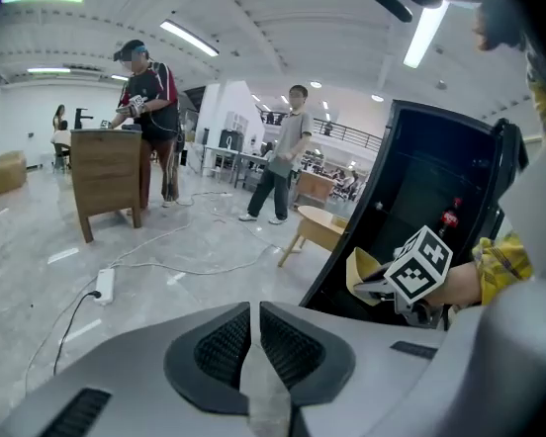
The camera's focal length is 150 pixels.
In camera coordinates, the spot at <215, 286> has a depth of 29.6 in.
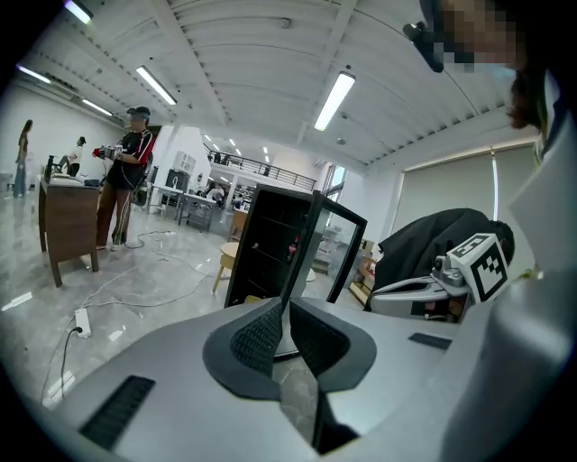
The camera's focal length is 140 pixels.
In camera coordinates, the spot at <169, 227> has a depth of 90.2 in.
